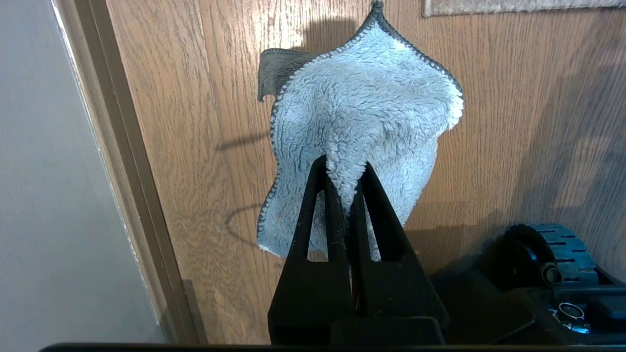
Between the spot at x=35, y=299 and the spot at x=150, y=195, the object deeper in the scene is the spot at x=150, y=195.
Of the cloth at x=361, y=122 and the spot at x=95, y=55, the more remote from the camera is the spot at x=95, y=55.
Along the camera's viewing axis, the spot at x=569, y=234 is 17.4 inches out.
The spot at x=595, y=92 is at a depth of 17.4 inches.
Relative to the camera, the spot at x=475, y=163 sits at a depth of 19.2 inches.
The spot at x=260, y=188 sits 19.9 inches from the camera.
